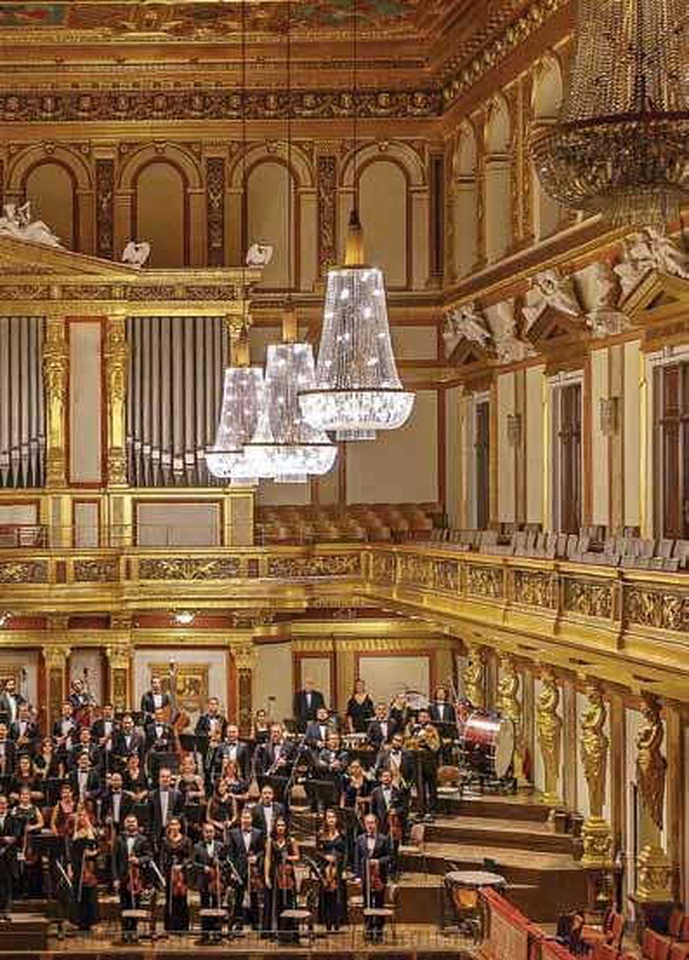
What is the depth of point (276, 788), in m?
16.45
